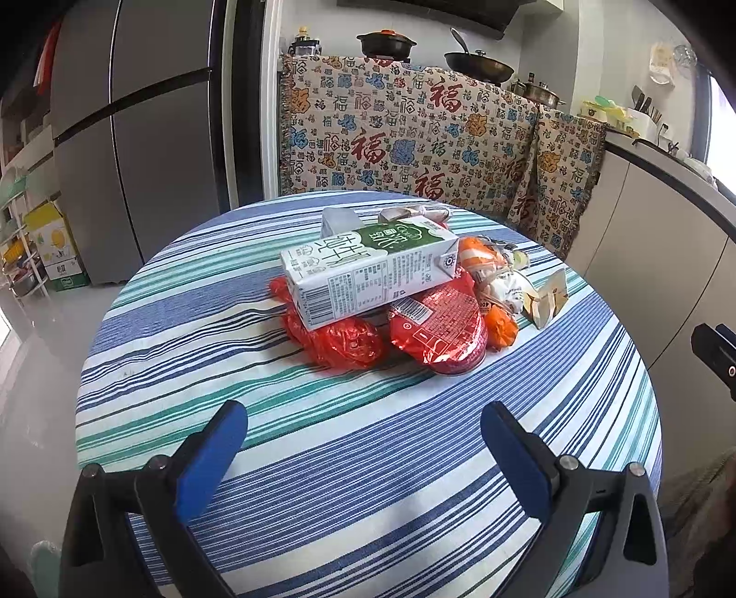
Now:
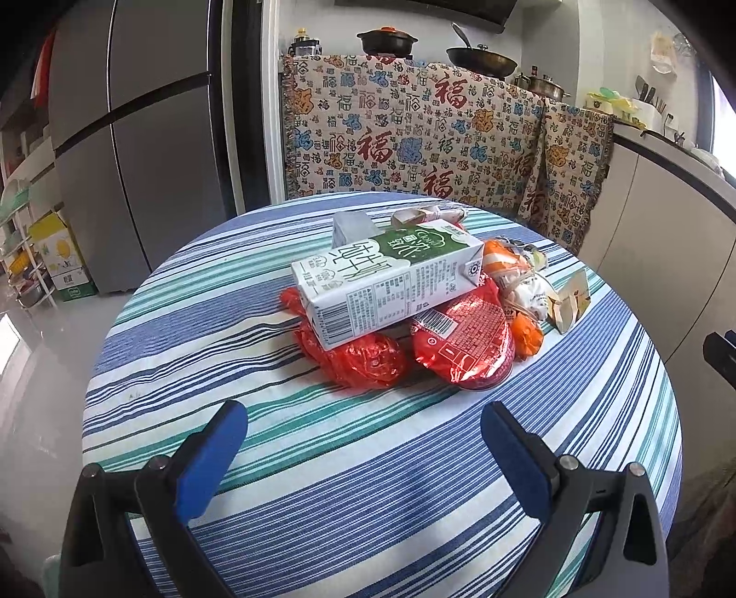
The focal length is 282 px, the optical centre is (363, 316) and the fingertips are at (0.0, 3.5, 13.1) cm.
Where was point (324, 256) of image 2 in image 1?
[311, 246]
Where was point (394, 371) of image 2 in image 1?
[372, 354]
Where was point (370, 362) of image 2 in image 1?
[350, 344]
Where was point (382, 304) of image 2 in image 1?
[361, 290]
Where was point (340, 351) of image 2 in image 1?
[322, 332]
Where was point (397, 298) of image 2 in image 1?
[375, 284]
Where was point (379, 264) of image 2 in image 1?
[359, 253]
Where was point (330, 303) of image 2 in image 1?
[313, 286]
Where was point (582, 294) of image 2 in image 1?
[560, 292]
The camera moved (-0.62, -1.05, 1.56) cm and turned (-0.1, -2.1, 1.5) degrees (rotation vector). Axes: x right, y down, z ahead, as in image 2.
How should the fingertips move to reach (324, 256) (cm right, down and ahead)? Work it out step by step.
Match in image 1: (311, 246)
Lens distortion: small
With the camera's turn undone = (311, 246) rotated by (0.1, 2.1, -1.5) degrees = (320, 247)
Disparity in y = 247 - 256 = -9 px, too small to triangulate
Depth: about 17.9 cm
Right of the camera = (x - centre x) * depth / focal length = (324 - 363) * 17.9 / 282 = -2.5 cm
Down from the camera = (y - centre y) * depth / focal length = (256 - 316) * 17.9 / 282 = -3.8 cm
From the fingertips = (right, down, depth) - fingertips = (-2.5, -3.8, 17.9) - (0.0, 3.5, 13.1) = (-2.5, -7.3, 4.8) cm
Would the fingertips close on that exact spot? no
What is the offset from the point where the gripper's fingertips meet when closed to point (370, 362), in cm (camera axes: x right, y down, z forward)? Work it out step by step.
Match in image 1: (350, 344)
Lens distortion: too large to triangulate
Depth: about 17.5 cm
Right of the camera = (x - centre x) * depth / focal length = (370 - 363) * 17.5 / 282 = 0.4 cm
Down from the camera = (y - centre y) * depth / focal length = (362 - 316) * 17.5 / 282 = 2.9 cm
From the fingertips = (right, down, depth) - fingertips = (0.4, 2.9, 17.5) - (0.0, 3.5, 13.1) = (0.4, -0.6, 4.4) cm
Would the fingertips close on that exact spot? no
